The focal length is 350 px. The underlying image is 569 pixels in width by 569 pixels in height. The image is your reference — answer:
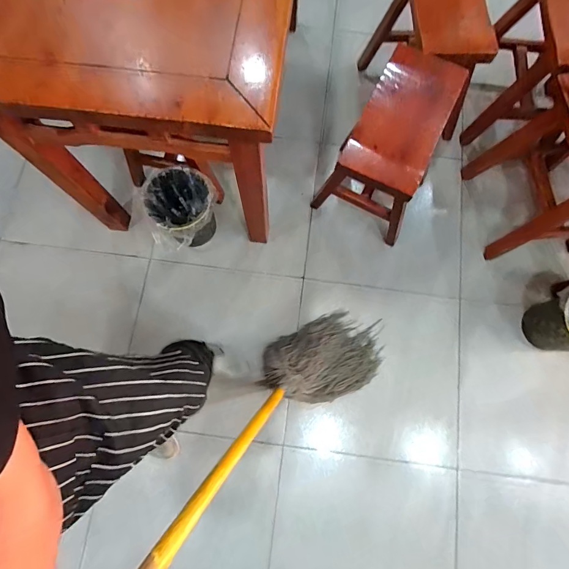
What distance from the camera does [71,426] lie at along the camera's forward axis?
468mm

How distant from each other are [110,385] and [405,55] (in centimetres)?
116.1

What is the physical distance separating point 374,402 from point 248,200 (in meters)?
0.839

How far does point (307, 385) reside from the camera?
1233mm

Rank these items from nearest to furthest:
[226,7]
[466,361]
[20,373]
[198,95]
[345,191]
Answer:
1. [20,373]
2. [198,95]
3. [226,7]
4. [345,191]
5. [466,361]

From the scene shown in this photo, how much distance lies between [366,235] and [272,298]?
0.460 meters

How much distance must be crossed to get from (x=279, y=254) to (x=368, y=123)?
1.867 ft

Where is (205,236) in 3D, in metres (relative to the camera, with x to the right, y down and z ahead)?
(-0.296, -0.181, 1.324)

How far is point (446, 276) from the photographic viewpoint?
1375mm

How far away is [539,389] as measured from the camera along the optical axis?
49.20 inches

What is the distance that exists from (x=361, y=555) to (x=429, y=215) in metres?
1.275

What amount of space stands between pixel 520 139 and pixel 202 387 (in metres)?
1.293

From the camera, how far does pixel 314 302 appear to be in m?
1.347

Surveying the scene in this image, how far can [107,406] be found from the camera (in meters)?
0.523

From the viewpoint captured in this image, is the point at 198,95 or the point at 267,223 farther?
the point at 267,223

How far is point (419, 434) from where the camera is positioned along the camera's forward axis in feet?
4.201

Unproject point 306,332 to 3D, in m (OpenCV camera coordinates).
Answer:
(0.079, 0.174, 1.277)

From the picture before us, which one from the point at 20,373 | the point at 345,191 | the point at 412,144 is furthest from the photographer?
the point at 345,191

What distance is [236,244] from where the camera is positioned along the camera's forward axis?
4.527 ft

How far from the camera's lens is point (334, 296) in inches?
53.12

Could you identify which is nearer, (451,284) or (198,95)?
(198,95)

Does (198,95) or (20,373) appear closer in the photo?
(20,373)

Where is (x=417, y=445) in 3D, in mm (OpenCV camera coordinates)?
(486, 589, 1287)
